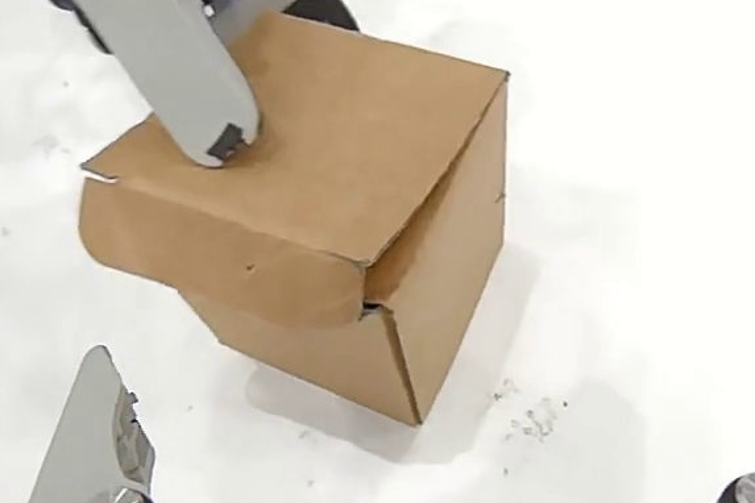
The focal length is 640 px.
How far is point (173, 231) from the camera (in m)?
0.150
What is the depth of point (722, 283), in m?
0.226
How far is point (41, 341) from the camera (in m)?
0.236
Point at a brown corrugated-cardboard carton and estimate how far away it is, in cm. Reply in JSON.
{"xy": [339, 250], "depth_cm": 13.8}
